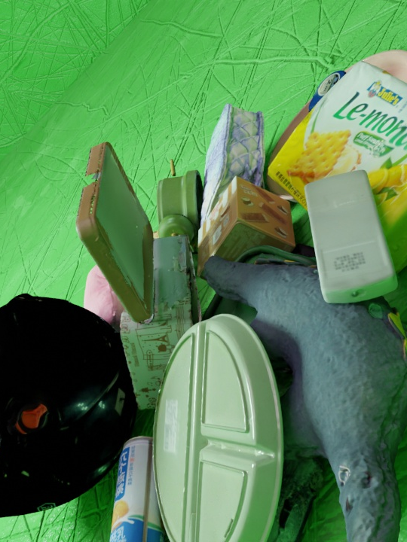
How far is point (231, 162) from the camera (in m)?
0.899
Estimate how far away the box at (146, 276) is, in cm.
75.4
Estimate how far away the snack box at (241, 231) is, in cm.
81.0
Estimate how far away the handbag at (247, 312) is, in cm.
72.1
